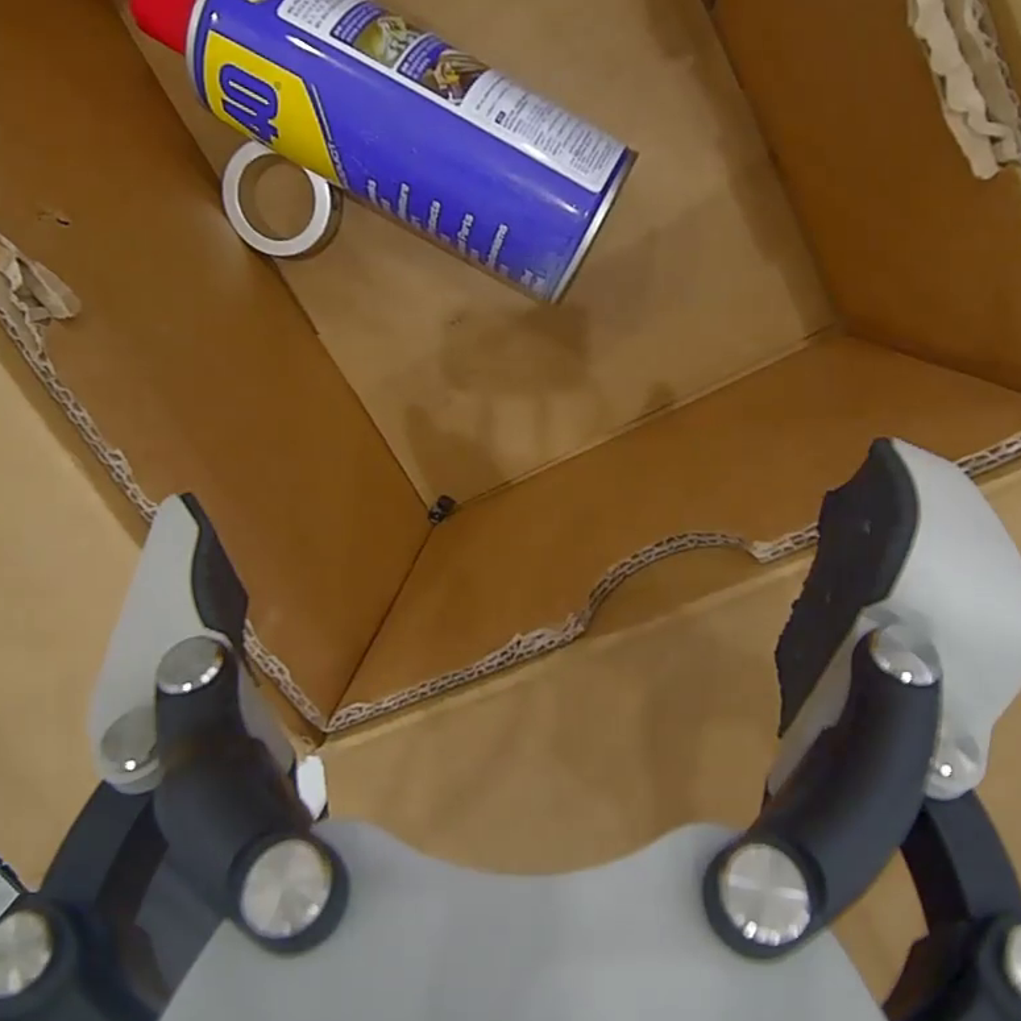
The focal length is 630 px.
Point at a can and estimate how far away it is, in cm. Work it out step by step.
Pixel: (403, 115)
Edges: (324, 177), (411, 24)
Size in pixels = sqrt((411 - 324)**2 + (177 - 24)**2) = 176 px
Real size ~ 6.2 cm
Depth = focal length * real size / size in pixels = 630 * 6.2 / 176 = 22.2 cm
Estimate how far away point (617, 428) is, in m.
0.312
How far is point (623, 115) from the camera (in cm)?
26.4
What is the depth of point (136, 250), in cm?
21.5
